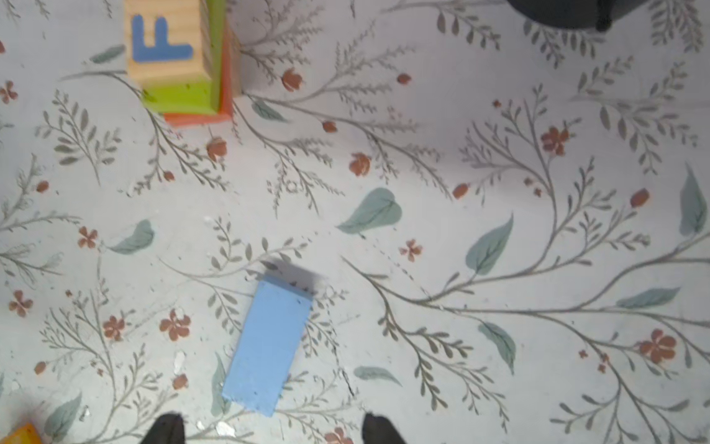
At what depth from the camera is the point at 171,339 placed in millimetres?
219

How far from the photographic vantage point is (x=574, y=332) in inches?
9.34

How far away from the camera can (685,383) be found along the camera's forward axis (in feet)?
0.796

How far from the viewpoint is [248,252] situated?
221 millimetres

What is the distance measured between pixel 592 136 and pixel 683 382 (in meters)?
0.121

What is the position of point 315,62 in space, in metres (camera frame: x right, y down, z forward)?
(-0.023, -0.080, 0.220)

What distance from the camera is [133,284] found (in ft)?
0.707

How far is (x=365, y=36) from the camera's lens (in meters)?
0.222

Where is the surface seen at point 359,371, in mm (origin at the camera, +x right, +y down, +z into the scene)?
(0, 73, 229)

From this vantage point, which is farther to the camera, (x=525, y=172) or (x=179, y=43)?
(x=525, y=172)

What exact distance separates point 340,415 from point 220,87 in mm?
169

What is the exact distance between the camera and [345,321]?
22.7cm

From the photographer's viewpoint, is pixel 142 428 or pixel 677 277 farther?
pixel 677 277

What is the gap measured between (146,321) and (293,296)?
0.087m

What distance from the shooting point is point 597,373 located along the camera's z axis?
239mm

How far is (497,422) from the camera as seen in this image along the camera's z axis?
0.774 feet

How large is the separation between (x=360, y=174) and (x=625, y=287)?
0.140 metres

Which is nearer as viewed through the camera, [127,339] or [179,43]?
[179,43]

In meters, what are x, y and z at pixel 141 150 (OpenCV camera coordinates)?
(-0.120, -0.037, 0.213)

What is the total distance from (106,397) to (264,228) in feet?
0.419

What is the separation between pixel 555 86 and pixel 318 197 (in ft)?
0.426
